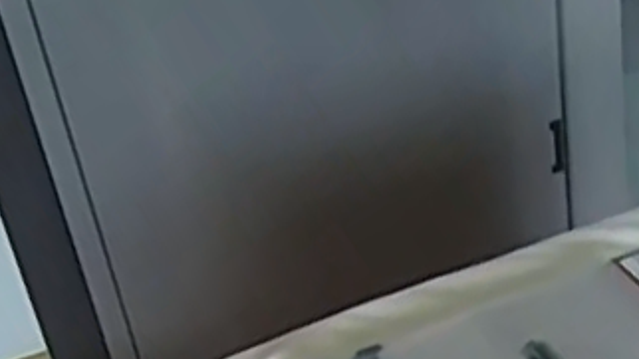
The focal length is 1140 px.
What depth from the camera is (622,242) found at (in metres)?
0.719

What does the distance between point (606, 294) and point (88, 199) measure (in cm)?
139.9

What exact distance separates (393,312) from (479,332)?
0.062m

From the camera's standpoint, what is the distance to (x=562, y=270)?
0.693 m

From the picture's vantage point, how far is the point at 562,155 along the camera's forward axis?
204.6 centimetres

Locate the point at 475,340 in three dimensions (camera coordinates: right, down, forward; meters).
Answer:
(0.087, 0.090, 0.631)

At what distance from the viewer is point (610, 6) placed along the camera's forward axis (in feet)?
6.629

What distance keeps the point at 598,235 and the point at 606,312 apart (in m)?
0.103

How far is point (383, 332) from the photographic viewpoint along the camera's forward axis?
0.661 metres

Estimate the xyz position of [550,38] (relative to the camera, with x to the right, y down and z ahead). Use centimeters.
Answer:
(39.8, -24.3, 194.7)

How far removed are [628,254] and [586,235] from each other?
0.038 meters

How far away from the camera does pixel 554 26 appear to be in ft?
6.389

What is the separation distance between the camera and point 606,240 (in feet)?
2.373

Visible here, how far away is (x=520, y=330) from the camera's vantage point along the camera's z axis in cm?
63.2

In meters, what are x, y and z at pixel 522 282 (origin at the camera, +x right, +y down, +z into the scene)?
(0.123, 0.063, 0.683)

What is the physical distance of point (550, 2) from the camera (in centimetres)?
192.4
